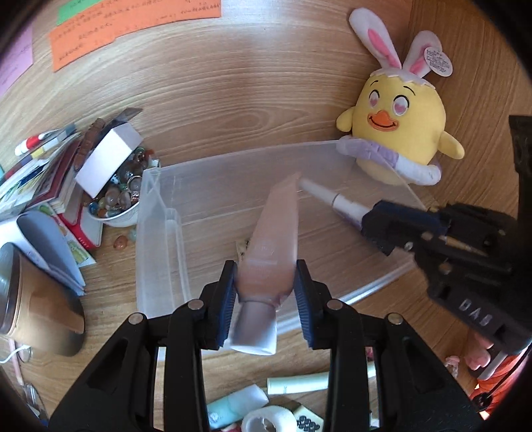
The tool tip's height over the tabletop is 68 millimetres.
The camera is 193 millimetres above the tabletop.
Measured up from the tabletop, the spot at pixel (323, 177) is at 18 millimetres.
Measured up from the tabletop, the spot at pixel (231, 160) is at 69 millimetres.
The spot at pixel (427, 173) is 77 millimetres above the tabletop.
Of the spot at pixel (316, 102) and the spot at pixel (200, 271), the spot at pixel (200, 271) is lower.
